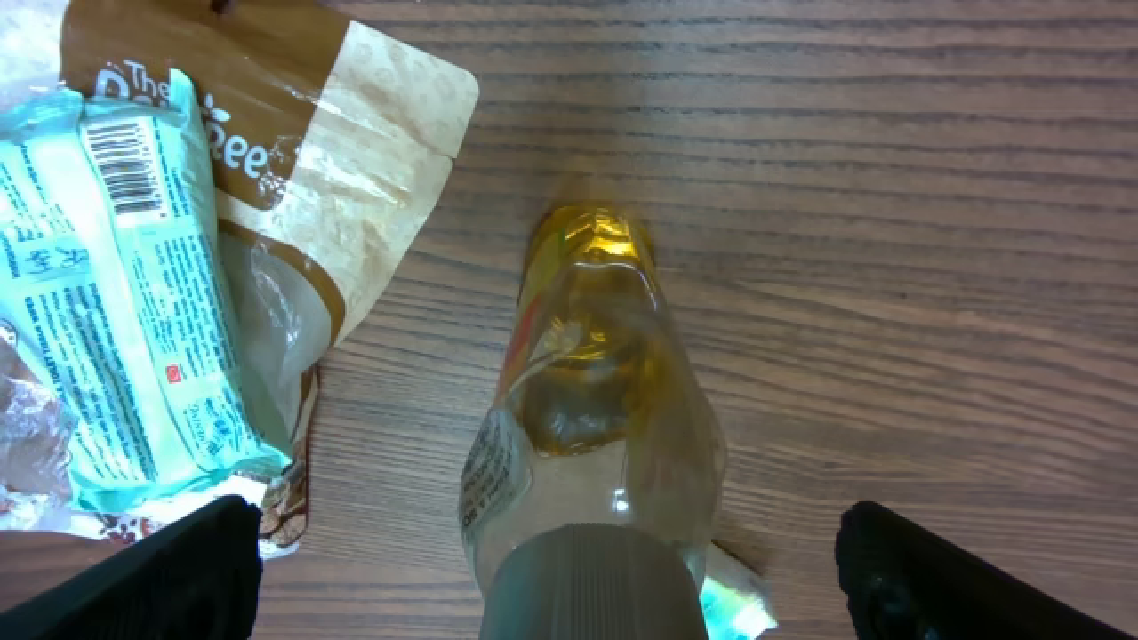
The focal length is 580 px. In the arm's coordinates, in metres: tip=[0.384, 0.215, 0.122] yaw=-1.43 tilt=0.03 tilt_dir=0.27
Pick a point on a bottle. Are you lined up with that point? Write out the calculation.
Bottle: at (594, 463)
Where the gripper would land: (566, 276)
Gap right in the image ≈ 0.005 m
Gap up in the image ≈ 0.018 m, after correcting for the viewing angle (in raw pixels, the point is below the landing spot)
Image right, in the arm's axes = (cos(yaw), sin(yaw)) = (cos(-1.43), sin(-1.43)) = (0.140, -0.990)
Image up, in the arm's axes = (-sin(yaw), cos(yaw)) = (0.990, 0.140)
Move = gap right · image right + gap up · image up = 0.005 · (0.140, -0.990) + 0.018 · (0.990, 0.140) = (0.019, -0.002) m
Target = tip + move = (0.384, 0.215) + (0.019, -0.002) = (0.403, 0.213) m
Distance to move = √(0.019² + (-0.002)²) = 0.019 m
Lined up (within 0.02 m)? 0.019 < 0.02, so yes
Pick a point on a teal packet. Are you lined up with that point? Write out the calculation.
Teal packet: at (116, 310)
Where the gripper would land: (566, 276)
Gap right in the image ≈ -0.131 m
Gap up in the image ≈ 0.005 m, after correcting for the viewing angle (in raw pixels, the point is below the landing spot)
Image right, in the arm's axes = (cos(yaw), sin(yaw)) = (cos(-1.43), sin(-1.43)) = (0.140, -0.990)
Image up, in the arm's axes = (-sin(yaw), cos(yaw)) = (0.990, 0.140)
Move = gap right · image right + gap up · image up = -0.131 · (0.140, -0.990) + 0.005 · (0.990, 0.140) = (-0.013, 0.130) m
Target = tip + move = (0.384, 0.215) + (-0.013, 0.130) = (0.371, 0.345) m
Distance to move = √((-0.013)² + 0.130²) = 0.131 m
Lined up (within 0.02 m)? 0.131 ≥ 0.02, so no
